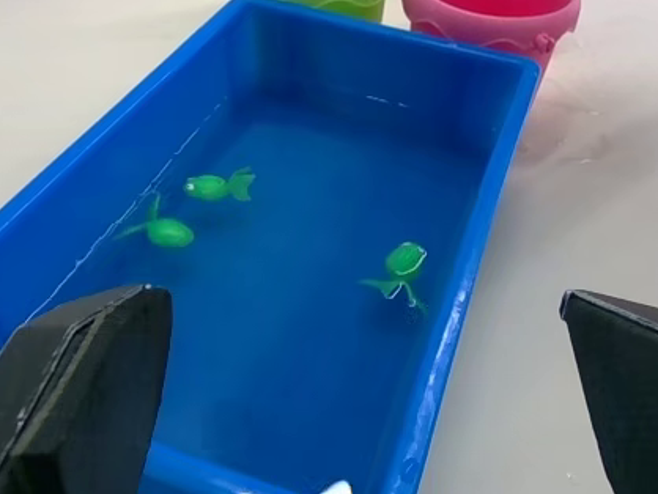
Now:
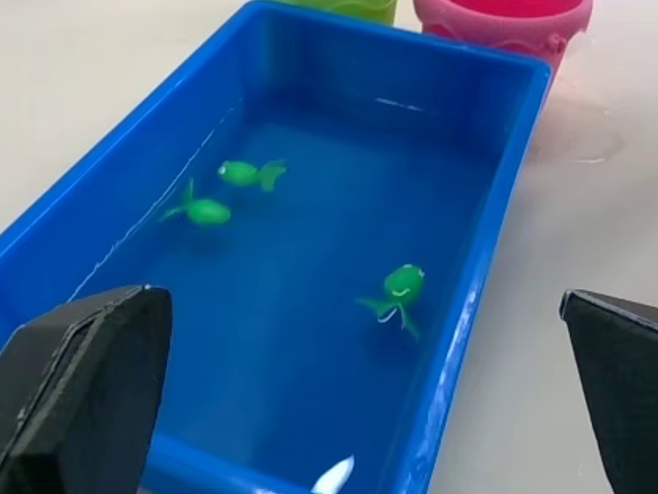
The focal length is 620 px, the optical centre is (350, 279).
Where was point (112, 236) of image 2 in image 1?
[94, 233]
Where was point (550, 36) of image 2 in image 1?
[538, 36]
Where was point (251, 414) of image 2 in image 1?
[236, 415]
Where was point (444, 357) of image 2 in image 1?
[433, 358]
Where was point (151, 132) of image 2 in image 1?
[135, 127]
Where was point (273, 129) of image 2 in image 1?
[259, 127]
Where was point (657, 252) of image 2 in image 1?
[644, 253]
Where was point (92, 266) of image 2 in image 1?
[73, 263]
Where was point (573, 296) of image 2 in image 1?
on the gripper
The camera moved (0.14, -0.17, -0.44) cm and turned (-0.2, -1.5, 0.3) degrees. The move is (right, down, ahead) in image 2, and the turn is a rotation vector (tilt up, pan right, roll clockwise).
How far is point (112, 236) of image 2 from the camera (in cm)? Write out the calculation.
In image 1: (94, 233)
Lens distortion: small
Without the rotation = (94, 233) rotated by (0.2, 1.5, -0.3) degrees = (112, 233)
Parallax in y = 233 − 236 = -3 px, too small to triangulate
Depth by eye ≈ 30.0 cm
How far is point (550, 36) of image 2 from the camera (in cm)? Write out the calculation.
In image 1: (538, 36)
Lens distortion: small
Without the rotation = (538, 36) rotated by (0.2, 1.5, -0.3) degrees = (555, 30)
Parallax in y = 30 − 36 = -6 px, too small to triangulate
Depth by eye ≈ 36.8 cm
